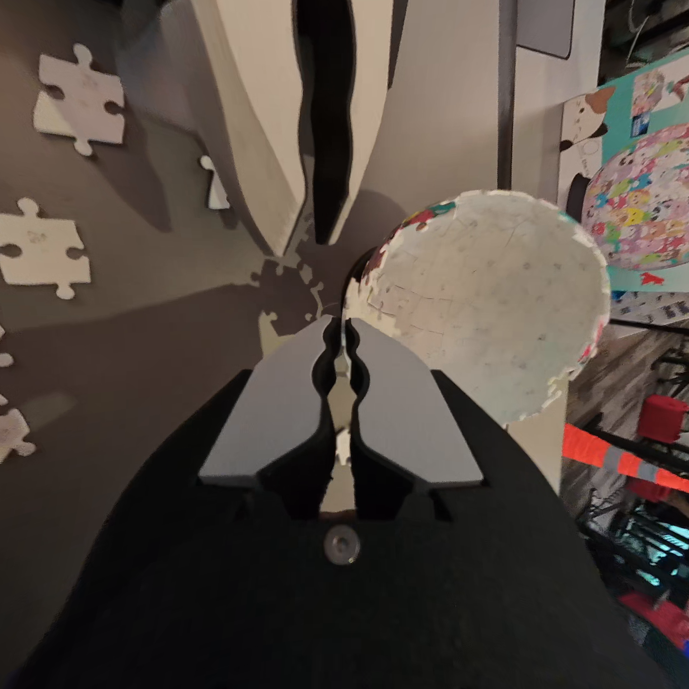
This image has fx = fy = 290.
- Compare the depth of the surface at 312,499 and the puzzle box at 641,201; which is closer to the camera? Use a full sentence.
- Of the puzzle box at 641,201 and the surface at 312,499, the one nearer the lens is the surface at 312,499.
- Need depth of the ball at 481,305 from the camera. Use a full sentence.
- The estimated depth of the ball at 481,305 from the camera is 19.5 cm.
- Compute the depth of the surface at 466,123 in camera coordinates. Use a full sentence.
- The camera is separated from the surface at 466,123 by 23.6 cm.
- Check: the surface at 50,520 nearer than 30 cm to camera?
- Yes
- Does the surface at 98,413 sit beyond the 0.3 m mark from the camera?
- No
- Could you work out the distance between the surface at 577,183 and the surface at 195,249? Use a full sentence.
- Taking depth into account, the surface at 577,183 and the surface at 195,249 are 37.8 cm apart.
